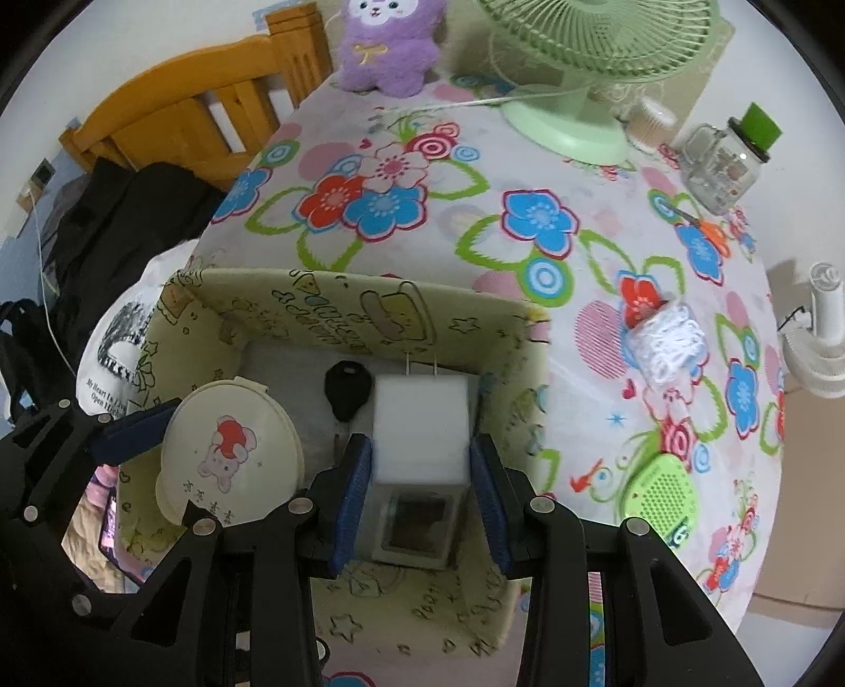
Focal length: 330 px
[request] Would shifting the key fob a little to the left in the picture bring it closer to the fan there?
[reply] No.
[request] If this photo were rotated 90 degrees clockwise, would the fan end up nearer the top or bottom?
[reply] Bottom.
